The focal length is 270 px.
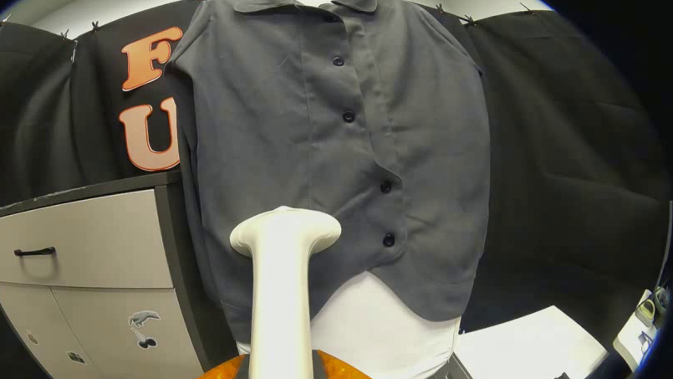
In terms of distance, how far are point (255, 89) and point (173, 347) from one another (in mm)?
463

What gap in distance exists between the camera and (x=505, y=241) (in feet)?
3.839

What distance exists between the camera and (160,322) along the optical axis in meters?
0.297

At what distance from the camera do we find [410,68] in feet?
1.205

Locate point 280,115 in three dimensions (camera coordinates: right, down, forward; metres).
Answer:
(-0.064, -0.107, 0.323)

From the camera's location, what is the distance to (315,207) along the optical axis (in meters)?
0.333

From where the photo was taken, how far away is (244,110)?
12.39 inches

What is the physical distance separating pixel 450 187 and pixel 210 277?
0.365 metres

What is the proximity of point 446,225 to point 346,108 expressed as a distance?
22.4cm

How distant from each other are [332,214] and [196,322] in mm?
266

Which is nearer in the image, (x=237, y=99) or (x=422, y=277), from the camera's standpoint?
(x=237, y=99)

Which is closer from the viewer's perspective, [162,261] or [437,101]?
[162,261]

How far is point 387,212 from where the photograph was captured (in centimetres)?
35.6

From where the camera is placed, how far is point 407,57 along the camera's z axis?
367mm

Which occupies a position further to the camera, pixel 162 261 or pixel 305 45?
pixel 305 45

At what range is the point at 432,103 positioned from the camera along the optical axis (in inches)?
14.46

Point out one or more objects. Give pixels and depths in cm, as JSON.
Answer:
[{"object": "dark grey buttoned shirt", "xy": [323, 133], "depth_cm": 33.4}, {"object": "garment steamer", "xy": [281, 325], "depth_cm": 11.2}, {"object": "white garment", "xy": [381, 330], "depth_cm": 35.7}, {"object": "grey cabinet", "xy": [89, 267], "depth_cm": 25.7}]

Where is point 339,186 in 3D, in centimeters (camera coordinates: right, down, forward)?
(0.4, -0.5, 33.8)
